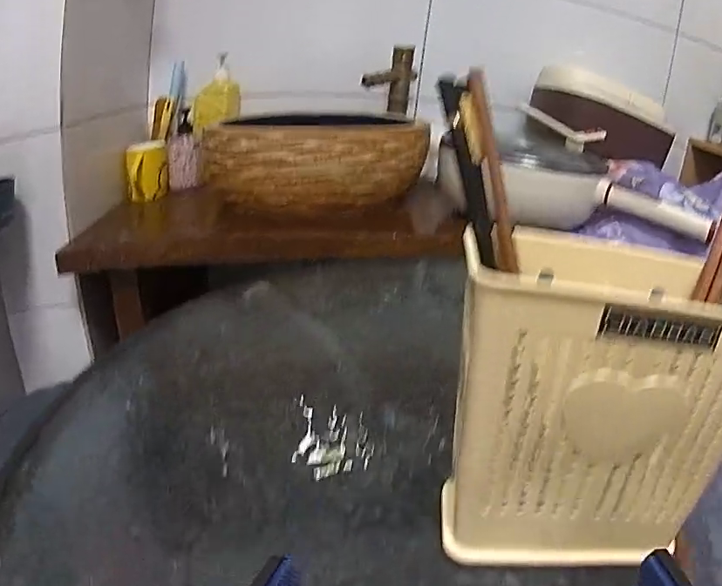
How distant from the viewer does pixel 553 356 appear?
0.192m

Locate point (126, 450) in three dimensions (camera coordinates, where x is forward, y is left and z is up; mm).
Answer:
(330, 165, -96)

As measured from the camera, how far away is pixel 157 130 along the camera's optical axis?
3.460 feet

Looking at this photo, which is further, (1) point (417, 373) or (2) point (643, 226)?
(2) point (643, 226)

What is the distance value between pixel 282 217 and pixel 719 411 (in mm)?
704

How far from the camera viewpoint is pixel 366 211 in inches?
33.21

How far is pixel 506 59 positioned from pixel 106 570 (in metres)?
1.176

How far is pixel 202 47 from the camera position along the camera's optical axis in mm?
1057

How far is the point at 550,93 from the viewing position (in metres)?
0.958

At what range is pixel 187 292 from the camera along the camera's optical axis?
3.185 ft

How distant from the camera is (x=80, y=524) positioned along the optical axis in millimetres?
266

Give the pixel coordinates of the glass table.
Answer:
(142, 457)

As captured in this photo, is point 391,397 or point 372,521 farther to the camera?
point 391,397

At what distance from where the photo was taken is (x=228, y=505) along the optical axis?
286mm

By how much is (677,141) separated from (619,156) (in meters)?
0.403

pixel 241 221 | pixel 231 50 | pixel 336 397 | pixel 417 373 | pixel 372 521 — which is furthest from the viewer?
pixel 231 50

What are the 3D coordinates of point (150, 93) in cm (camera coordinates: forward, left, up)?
(108.4, 48.3, 46.4)

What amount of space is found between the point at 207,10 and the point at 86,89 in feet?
1.212
